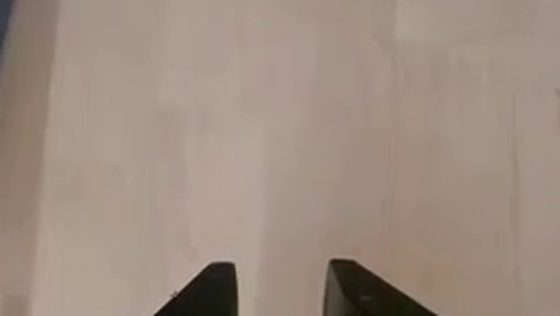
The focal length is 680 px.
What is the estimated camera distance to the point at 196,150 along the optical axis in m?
0.275

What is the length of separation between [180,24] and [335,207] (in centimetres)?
9.9

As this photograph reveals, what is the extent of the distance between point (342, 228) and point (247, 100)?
0.207ft

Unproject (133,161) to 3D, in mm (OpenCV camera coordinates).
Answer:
(-61, 1, 277)

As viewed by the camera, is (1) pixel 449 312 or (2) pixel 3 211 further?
(2) pixel 3 211

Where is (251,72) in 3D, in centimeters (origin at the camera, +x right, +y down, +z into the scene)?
(-1.2, -3.4, 27.6)

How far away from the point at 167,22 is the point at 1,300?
13.6 centimetres

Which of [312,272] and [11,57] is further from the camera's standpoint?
[11,57]

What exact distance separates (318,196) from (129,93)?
8.9 cm

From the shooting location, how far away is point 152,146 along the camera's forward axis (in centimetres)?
27.7

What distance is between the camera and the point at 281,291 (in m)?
0.263

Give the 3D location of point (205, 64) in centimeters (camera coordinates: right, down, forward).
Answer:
(-3.1, -3.8, 27.9)

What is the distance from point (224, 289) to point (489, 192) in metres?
0.187

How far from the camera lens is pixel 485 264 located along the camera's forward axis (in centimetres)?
25.6

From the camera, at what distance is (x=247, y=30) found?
0.279 metres

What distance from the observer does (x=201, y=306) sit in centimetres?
8.5

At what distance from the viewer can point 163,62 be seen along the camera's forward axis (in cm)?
28.1

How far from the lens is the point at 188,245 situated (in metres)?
0.270

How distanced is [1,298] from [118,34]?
4.80 inches

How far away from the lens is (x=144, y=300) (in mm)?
269

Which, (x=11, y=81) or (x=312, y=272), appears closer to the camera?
(x=312, y=272)
